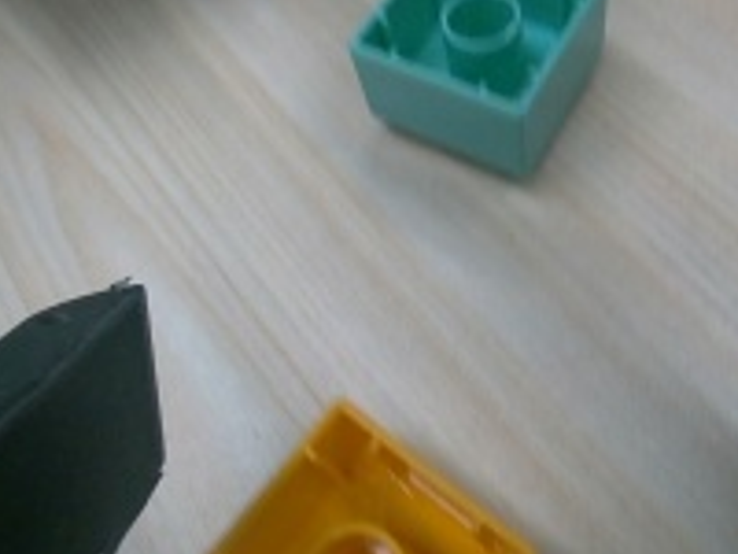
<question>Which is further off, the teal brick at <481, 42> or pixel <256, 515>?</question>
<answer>the teal brick at <481, 42></answer>
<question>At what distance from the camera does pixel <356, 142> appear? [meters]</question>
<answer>about 0.15 m</answer>
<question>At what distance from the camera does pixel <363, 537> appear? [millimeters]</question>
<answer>about 98 mm</answer>
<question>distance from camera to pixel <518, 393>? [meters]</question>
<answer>about 0.12 m</answer>
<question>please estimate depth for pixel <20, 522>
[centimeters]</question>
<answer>about 7 cm</answer>
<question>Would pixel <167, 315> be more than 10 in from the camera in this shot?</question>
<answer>no</answer>
